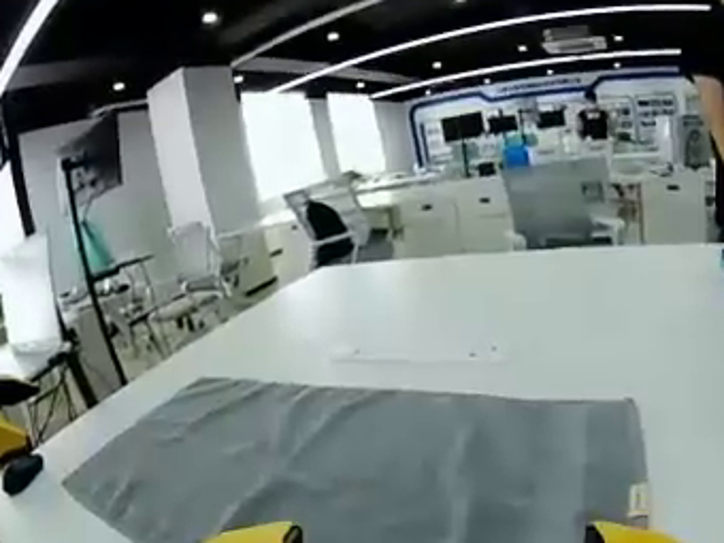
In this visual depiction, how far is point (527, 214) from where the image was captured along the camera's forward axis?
235.6 centimetres

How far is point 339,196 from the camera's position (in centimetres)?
312.0

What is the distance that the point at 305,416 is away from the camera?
21.88 inches

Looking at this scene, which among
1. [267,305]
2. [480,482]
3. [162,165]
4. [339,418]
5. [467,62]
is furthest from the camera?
[467,62]

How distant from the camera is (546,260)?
980mm

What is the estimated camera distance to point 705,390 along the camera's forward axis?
378 mm

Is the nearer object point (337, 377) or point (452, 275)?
point (337, 377)

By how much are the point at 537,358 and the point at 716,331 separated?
275 millimetres

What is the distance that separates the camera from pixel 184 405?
66.9 centimetres

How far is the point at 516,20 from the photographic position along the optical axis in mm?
4694

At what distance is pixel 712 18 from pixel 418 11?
4.37 m

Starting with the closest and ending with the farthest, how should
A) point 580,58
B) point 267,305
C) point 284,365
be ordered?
1. point 284,365
2. point 267,305
3. point 580,58

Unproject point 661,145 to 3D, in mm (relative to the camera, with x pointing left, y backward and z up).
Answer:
(-2378, -3007, 1125)

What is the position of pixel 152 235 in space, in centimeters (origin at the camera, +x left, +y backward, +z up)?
(241.2, -477.4, 46.9)

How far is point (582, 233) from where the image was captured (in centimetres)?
226.1

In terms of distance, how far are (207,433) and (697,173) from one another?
2.73m

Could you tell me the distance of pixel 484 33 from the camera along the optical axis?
17.644 ft

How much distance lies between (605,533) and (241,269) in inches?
169.94

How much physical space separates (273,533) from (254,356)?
2.443 ft

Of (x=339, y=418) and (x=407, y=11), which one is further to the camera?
(x=407, y=11)

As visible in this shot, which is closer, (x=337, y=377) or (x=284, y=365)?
(x=337, y=377)

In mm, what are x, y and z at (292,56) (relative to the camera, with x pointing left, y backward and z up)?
(987, -5447, 2846)

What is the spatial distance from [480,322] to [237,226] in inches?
166.50
